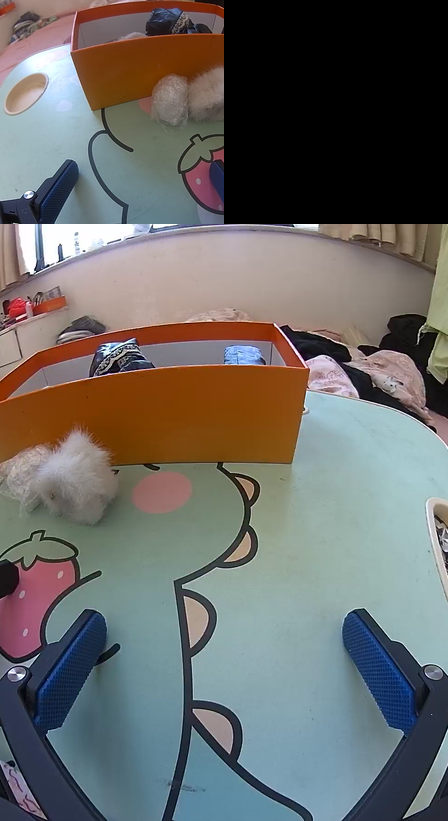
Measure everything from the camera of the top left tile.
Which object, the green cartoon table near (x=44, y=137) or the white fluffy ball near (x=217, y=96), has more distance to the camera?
the green cartoon table
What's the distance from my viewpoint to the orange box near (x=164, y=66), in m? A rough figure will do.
0.12 m
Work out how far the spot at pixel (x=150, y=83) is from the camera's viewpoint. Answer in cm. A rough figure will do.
13 cm
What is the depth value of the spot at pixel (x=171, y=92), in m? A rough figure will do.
0.11 m
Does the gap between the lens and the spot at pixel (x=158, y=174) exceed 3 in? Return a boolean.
true
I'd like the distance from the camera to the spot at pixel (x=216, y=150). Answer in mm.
105 mm
